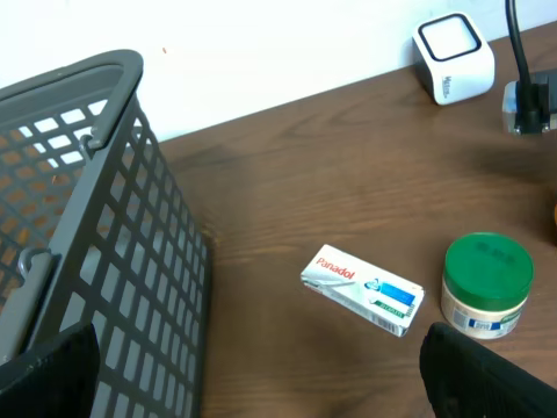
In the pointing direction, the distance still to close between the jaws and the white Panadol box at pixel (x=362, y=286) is 24.6 centimetres.
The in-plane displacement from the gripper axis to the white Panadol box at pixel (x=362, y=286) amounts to 10.7 centimetres to the right and 17.2 centimetres down.
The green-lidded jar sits 28.5 centimetres from the gripper's fingertips.
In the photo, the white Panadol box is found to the right of the gripper.
